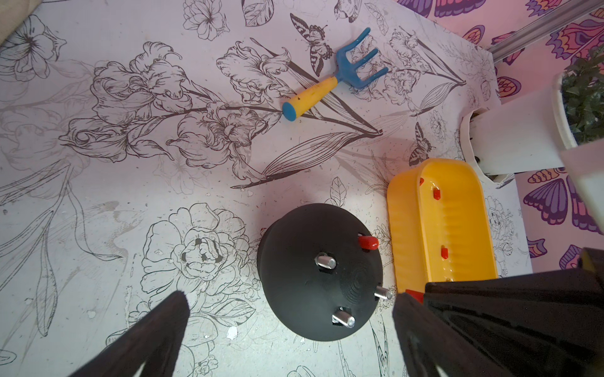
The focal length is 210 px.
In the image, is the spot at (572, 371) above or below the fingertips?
below
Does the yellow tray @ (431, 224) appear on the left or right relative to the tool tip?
right
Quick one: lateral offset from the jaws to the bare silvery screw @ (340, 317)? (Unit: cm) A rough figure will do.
right by 4 cm
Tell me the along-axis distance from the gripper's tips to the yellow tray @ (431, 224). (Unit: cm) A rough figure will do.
around 25 cm
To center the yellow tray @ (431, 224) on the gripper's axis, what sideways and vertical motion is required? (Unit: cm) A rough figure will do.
right by 25 cm / down by 15 cm
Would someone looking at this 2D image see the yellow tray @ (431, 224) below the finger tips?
no
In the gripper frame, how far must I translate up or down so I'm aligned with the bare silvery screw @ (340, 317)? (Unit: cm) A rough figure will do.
down by 6 cm
